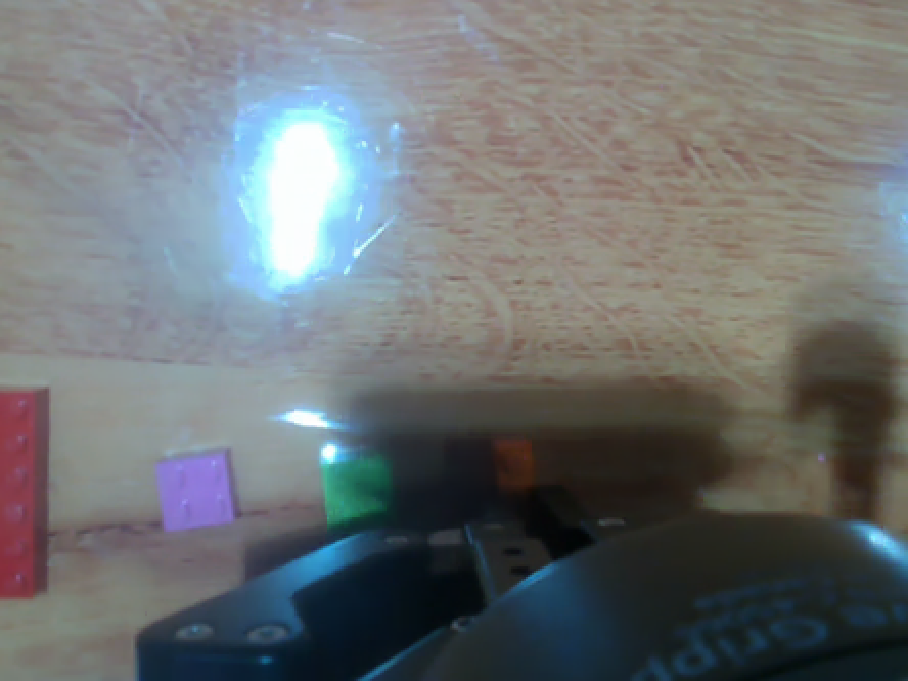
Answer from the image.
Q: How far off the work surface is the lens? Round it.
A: around 22 centimeters
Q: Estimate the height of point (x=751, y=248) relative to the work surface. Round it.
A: around 0 centimeters
